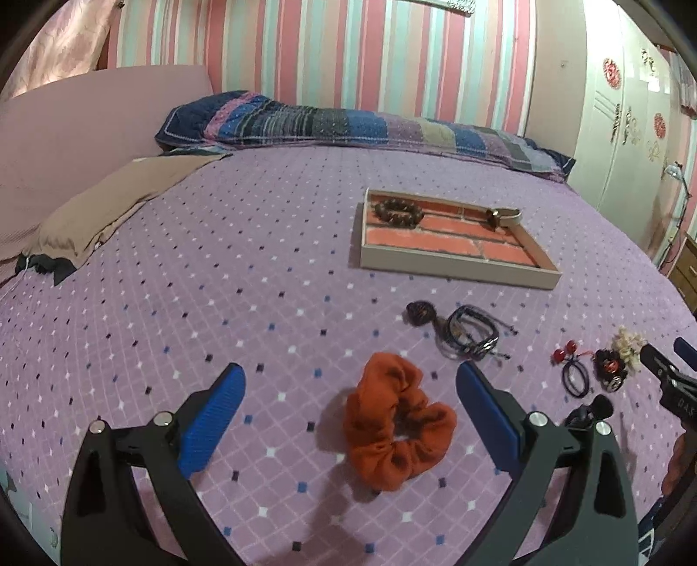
Give the depth of the striped pillow seen at <348, 126> relative to the camera. Reply in plain English.
I'd say 1008 mm.
Could you estimate how far the brick-patterned tray seen at <458, 261> is from the camera? Reply in plain English.
Maybe 336 mm.
Which one is closer to the lens, the surface at <316, 365> or the strap watch seen at <500, 215>, in this image? Reply in plain English.
The closer one is the surface at <316, 365>.
what is distance of the surface at <152, 260> to the camera
Reply in plain English.
Its depth is about 345 mm.
